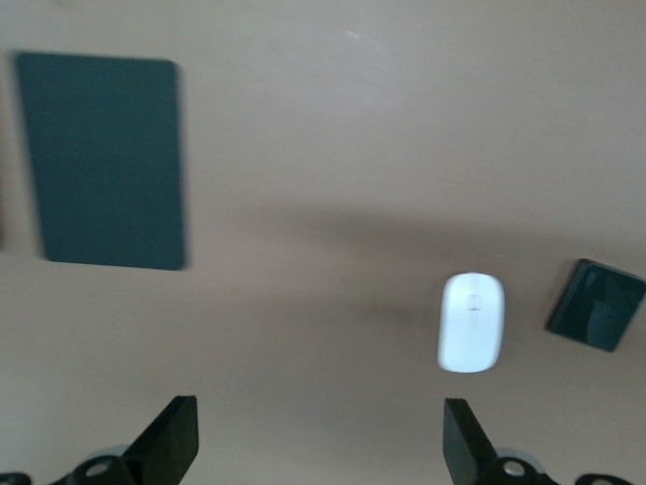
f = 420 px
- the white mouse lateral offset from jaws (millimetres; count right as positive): 137
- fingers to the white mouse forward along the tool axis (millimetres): 263
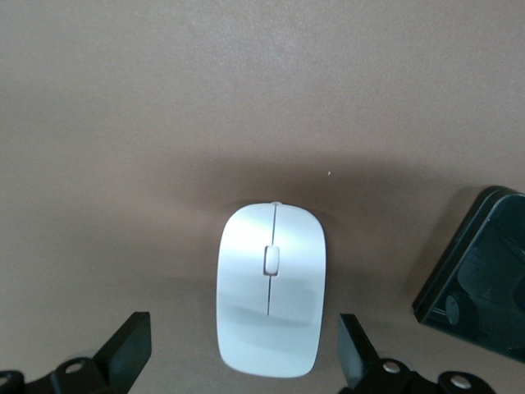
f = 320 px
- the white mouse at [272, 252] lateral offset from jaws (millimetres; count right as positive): 14
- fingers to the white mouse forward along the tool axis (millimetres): 10
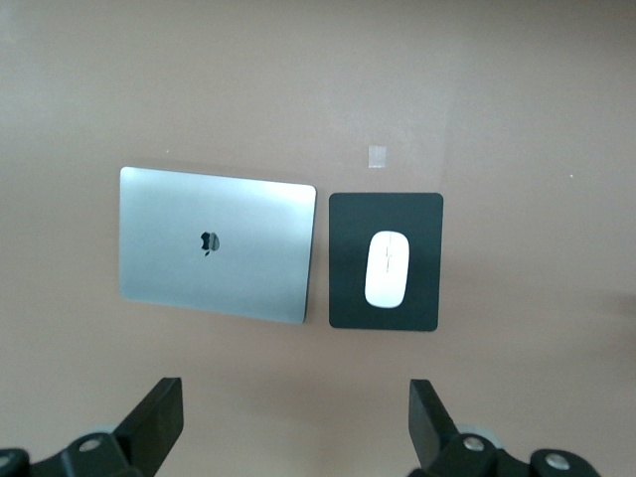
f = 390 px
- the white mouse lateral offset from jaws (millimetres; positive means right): 108
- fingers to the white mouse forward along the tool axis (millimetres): 406
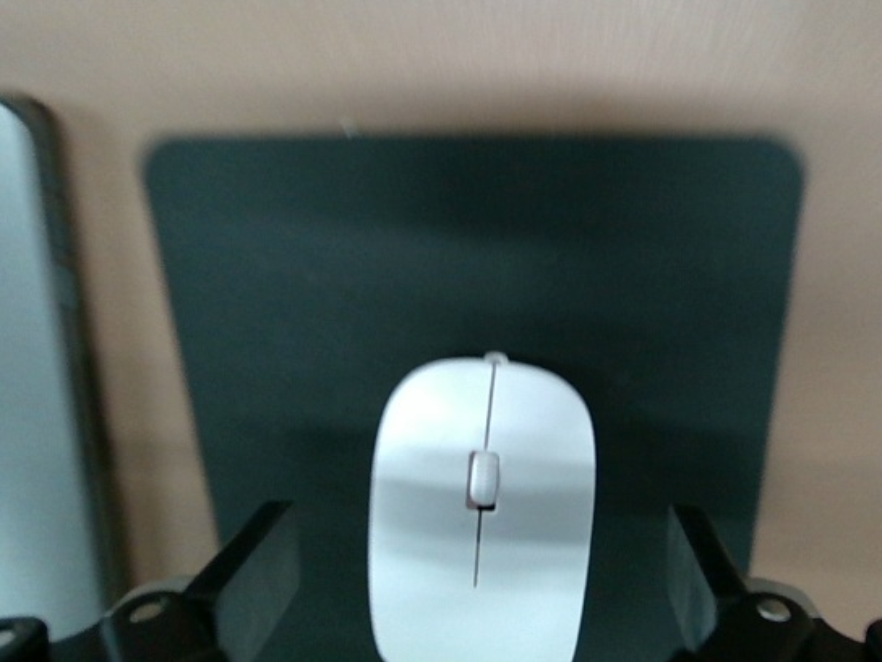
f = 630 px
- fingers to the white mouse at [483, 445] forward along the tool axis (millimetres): 5
